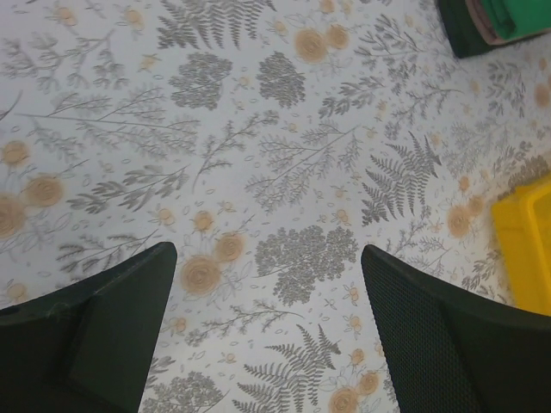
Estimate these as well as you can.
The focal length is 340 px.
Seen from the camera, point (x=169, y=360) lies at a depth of 0.331 meters.
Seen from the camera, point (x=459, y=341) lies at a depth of 0.072 meters.
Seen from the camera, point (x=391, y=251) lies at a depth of 0.431 meters.
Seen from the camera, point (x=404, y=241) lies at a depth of 0.439 meters.
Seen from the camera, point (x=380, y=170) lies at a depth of 0.427 meters.
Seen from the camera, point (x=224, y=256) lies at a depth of 0.352 meters.
